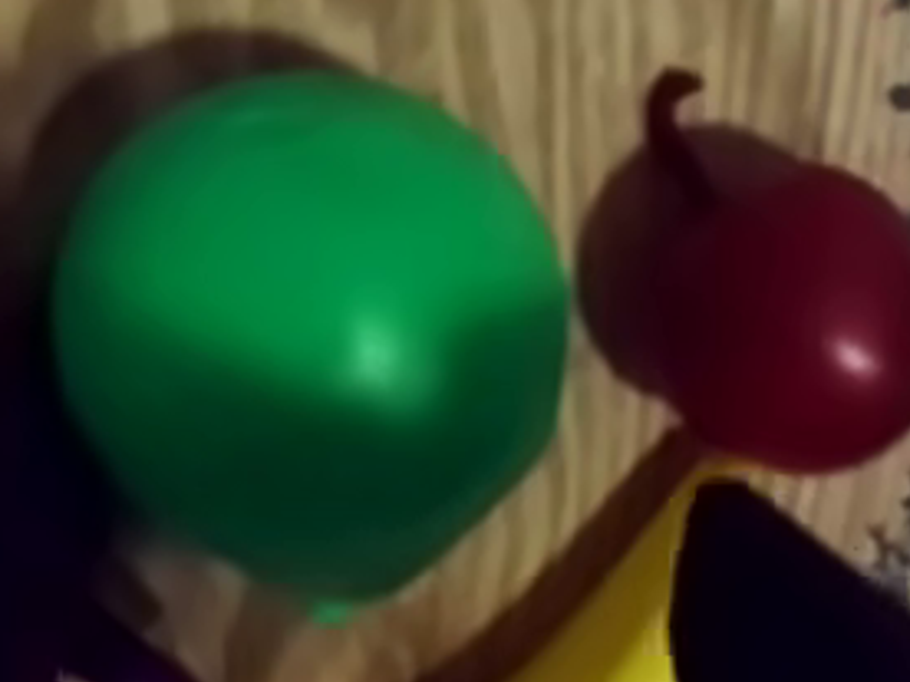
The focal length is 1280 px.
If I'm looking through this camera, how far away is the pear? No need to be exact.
15cm.

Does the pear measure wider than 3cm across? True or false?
True.

